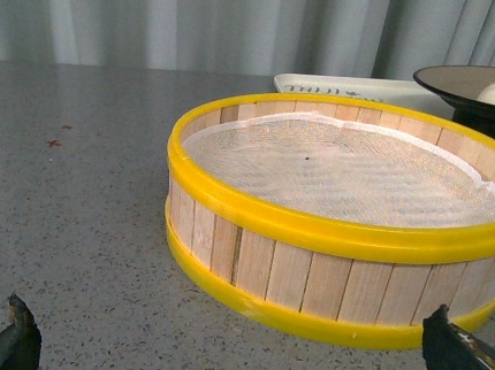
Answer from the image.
- forward gap from the fingertips along the approach axis to the yellow-rimmed wooden-slat steamer basket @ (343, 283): 9.0cm
- required lateral move for the yellow-rimmed wooden-slat steamer basket: Right
